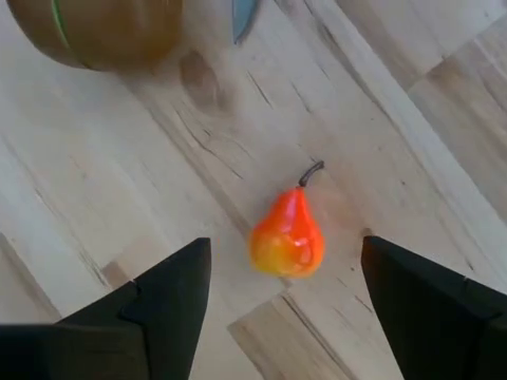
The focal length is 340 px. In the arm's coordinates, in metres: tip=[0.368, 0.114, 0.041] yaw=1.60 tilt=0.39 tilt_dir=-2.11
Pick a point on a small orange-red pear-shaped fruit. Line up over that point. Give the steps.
Small orange-red pear-shaped fruit: at (285, 239)
Going straight down, the gripper lands at: (315, 224)
Offset right in the picture ≈ -0.011 m
Offset up in the picture ≈ -0.006 m
Picture right, in the arm's axes = (cos(yaw), sin(yaw)) = (cos(1.60), sin(1.60)) = (-0.029, 1.000)
Picture up, in the arm's axes = (-sin(yaw), cos(yaw)) = (-1.000, -0.029)
Move = offset right * picture right + offset up * picture up = -0.011 * (-0.029, 1.000) + (-0.006) * (-1.000, -0.029) = (0.006, -0.011) m
Target = tip + move = (0.368, 0.114) + (0.006, -0.011) = (0.374, 0.103) m
Distance to move = sqrt(0.006^2 + (-0.011)^2) = 0.013 m
Already lined up (within 0.02 m)? 0.013 < 0.02, so yes
